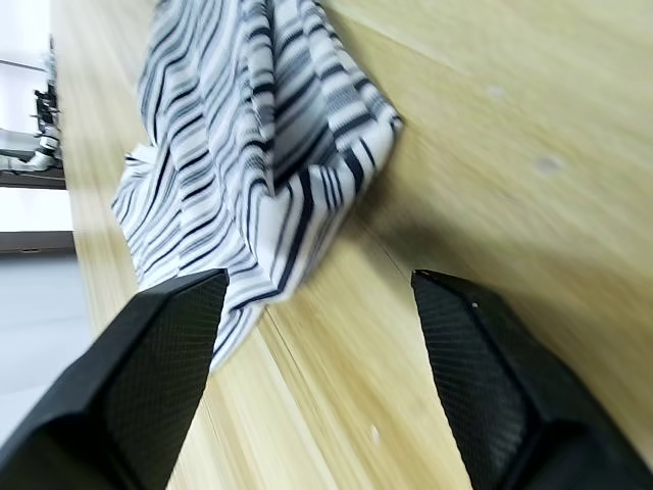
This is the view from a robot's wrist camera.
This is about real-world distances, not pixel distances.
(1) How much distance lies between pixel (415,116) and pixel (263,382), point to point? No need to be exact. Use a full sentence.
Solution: Measured point to point, pixel (415,116) and pixel (263,382) are 14 centimeters apart.
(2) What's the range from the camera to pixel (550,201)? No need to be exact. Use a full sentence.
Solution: The picture puts pixel (550,201) at a depth of 7 centimeters.
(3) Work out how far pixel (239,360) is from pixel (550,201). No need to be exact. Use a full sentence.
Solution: Going straight from pixel (239,360) to pixel (550,201) covers 17 centimeters.
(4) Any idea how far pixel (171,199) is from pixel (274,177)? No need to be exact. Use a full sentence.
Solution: The Euclidean distance from pixel (171,199) to pixel (274,177) measures 15 centimeters.
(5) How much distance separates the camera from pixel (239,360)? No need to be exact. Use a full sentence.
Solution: As far as I can tell, pixel (239,360) is 18 centimeters from the camera.
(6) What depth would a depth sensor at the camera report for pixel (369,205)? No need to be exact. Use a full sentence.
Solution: From where the picture was taken, pixel (369,205) is about 11 centimeters away.
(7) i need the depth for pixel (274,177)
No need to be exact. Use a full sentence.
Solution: Along the camera's viewing axis, pixel (274,177) is 12 centimeters out.
